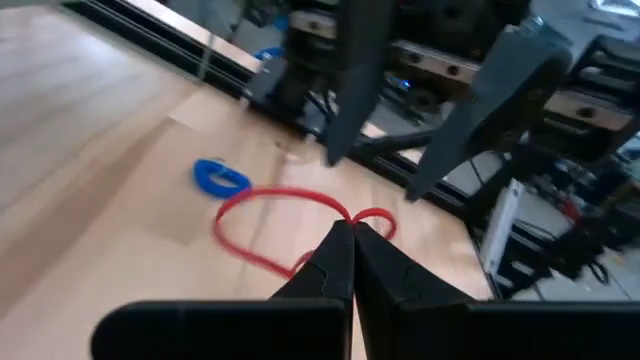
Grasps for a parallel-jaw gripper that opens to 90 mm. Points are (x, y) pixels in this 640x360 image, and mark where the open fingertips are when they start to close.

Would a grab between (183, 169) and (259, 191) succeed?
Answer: Yes

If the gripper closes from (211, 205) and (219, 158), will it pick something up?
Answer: Yes

